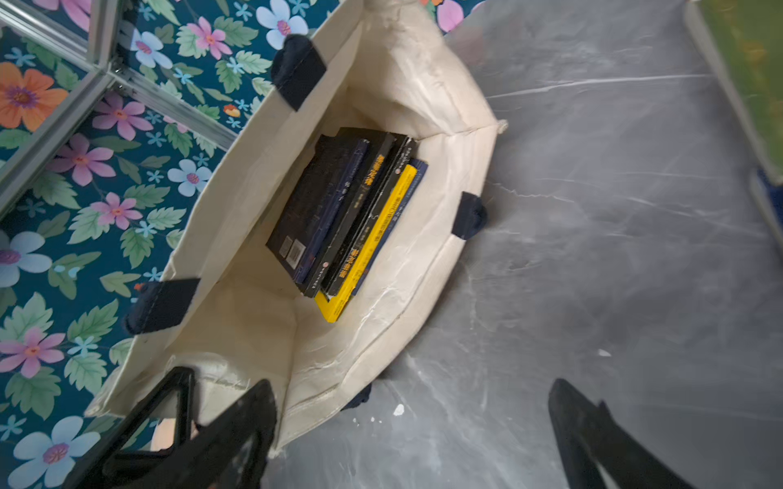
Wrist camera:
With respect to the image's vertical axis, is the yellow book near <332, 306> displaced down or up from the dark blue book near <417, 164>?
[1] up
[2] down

[2]

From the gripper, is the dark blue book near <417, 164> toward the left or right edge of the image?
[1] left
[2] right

[2]

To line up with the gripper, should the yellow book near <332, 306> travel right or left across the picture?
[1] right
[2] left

[1]

